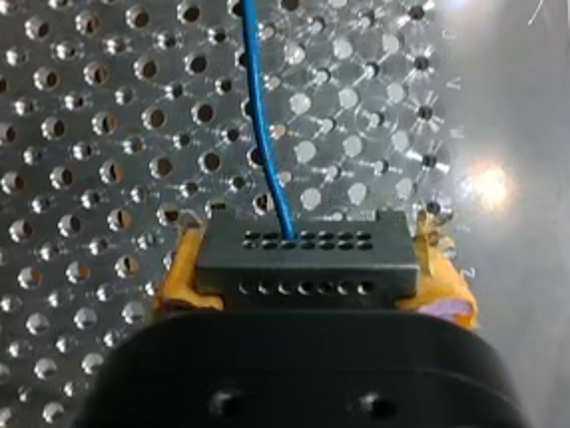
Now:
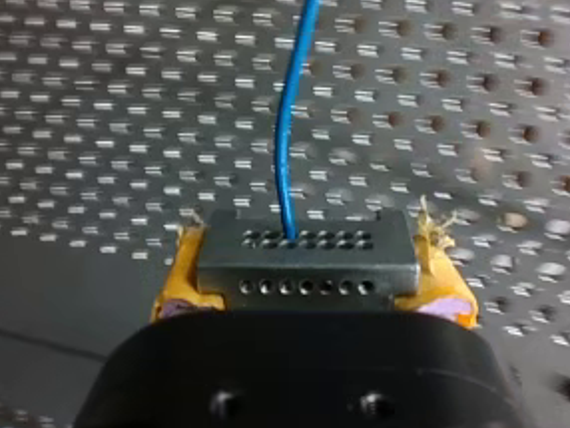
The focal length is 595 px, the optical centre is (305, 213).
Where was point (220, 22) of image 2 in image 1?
out of view
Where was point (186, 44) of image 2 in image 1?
out of view
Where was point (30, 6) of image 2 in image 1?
out of view
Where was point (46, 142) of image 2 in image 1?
out of view
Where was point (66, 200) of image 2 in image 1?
out of view
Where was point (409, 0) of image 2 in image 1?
out of view
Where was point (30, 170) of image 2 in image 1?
out of view
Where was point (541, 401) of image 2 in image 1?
out of view
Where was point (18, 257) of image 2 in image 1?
out of view
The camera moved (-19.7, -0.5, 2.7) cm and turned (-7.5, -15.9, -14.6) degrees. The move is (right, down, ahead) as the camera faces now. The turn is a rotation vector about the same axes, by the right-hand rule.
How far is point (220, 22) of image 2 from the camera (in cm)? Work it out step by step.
Same point in image 1: out of view, so can't triangulate
Depth ~ 29.2 cm
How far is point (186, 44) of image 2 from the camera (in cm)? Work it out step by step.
Same point in image 1: out of view, so can't triangulate
Depth ~ 29.9 cm
